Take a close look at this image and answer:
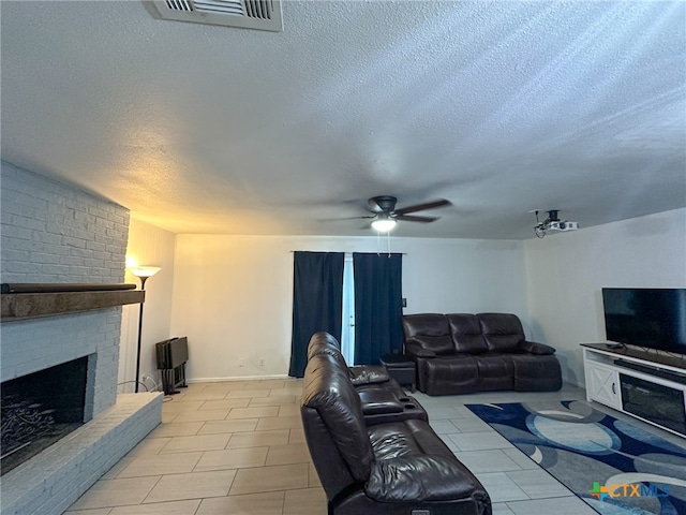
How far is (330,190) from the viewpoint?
8.43 ft

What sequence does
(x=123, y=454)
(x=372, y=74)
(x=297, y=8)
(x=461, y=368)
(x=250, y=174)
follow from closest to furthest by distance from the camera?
(x=297, y=8), (x=372, y=74), (x=250, y=174), (x=123, y=454), (x=461, y=368)

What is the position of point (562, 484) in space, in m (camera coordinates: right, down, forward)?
(1.65, 1.70, 2.24)

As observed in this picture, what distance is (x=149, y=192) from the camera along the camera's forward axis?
2.61 m

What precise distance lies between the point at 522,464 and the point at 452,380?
5.18 ft

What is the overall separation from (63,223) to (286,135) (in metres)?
2.12

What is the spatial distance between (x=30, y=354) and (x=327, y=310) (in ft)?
11.3

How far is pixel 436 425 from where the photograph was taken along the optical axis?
10.5 feet

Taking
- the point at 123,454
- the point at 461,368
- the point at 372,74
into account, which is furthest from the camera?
the point at 461,368

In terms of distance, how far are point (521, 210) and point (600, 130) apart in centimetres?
188

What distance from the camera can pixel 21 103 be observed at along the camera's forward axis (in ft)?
4.33

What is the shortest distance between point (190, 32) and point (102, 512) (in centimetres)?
286

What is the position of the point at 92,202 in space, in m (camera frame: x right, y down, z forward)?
(-2.26, -0.50, 2.69)

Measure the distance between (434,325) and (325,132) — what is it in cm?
407

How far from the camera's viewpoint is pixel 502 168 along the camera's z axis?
82.4 inches

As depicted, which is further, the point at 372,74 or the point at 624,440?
the point at 624,440

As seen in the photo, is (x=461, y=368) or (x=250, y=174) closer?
(x=250, y=174)

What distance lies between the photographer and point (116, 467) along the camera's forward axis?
2477mm

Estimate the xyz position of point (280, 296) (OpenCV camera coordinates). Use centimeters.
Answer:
(-105, 65, 496)

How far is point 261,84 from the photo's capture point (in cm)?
120

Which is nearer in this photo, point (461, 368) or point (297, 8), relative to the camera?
point (297, 8)

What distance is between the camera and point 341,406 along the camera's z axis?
4.75 feet

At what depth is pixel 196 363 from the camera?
15.4ft
